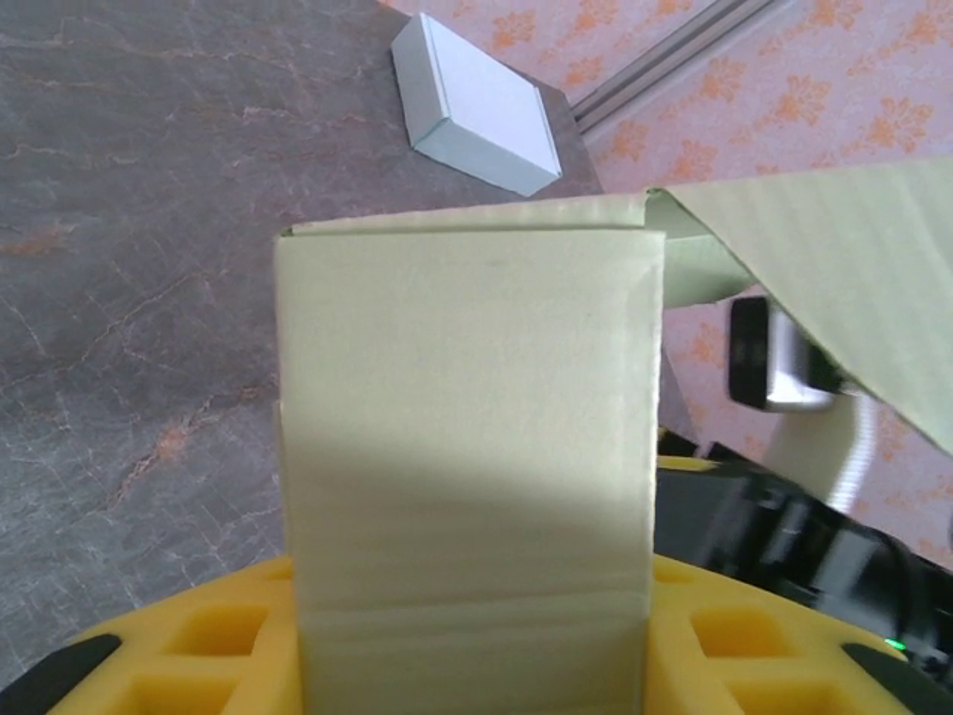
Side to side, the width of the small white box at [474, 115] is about 172 millimeters.
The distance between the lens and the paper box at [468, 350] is 58 millimeters.
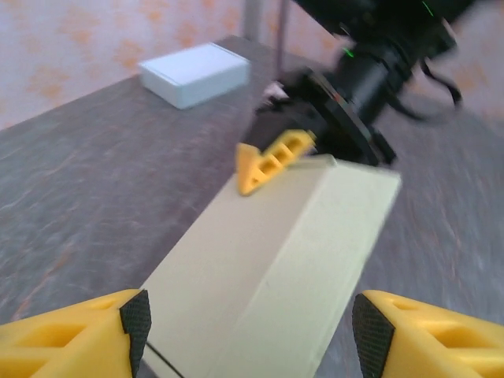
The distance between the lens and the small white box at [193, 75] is 482 millimeters.
